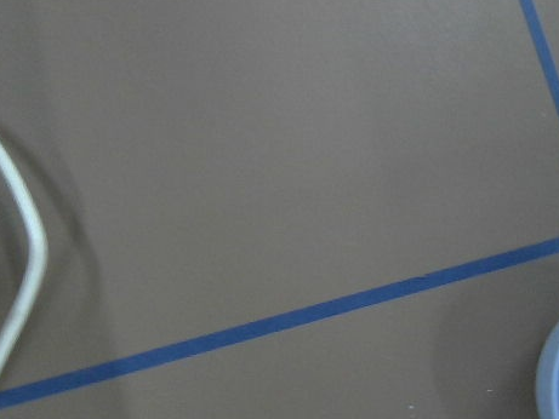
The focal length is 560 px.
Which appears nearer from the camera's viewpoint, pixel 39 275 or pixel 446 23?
pixel 39 275

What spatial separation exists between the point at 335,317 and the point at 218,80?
177mm

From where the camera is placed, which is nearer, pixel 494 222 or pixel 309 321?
pixel 309 321

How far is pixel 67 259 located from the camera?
1.158 feet

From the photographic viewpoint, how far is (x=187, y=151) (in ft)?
1.23

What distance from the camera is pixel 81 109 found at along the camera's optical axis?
374 mm

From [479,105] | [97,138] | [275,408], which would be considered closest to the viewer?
[275,408]

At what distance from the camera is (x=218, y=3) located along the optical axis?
39.7 cm

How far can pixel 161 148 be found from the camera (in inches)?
14.69

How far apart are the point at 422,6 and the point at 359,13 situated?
0.05 metres

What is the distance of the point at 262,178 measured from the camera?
0.37 meters

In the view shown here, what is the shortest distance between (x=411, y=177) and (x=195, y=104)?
6.04 inches

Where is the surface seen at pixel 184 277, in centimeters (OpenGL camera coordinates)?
(-6.0, -4.3, -35.7)

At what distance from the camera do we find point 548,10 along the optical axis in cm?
41.8

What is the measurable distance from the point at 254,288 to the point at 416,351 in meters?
0.11

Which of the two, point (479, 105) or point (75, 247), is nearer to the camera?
point (75, 247)

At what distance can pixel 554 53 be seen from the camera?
1.348ft

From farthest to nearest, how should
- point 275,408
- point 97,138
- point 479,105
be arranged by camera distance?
point 479,105 → point 97,138 → point 275,408

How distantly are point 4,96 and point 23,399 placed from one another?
190 mm

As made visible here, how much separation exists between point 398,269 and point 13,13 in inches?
11.97

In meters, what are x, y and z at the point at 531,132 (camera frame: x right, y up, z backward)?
(0.179, 0.055, -0.396)

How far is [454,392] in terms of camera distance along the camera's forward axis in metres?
0.35

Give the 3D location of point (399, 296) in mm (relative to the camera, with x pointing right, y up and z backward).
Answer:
(79, -57, -365)
